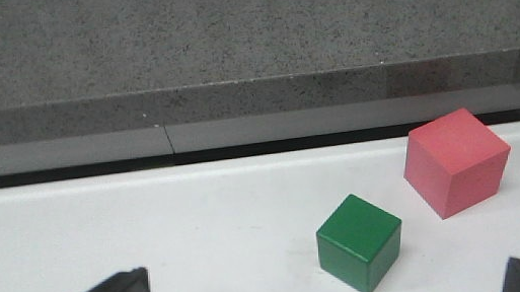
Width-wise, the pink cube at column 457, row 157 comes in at 3in.
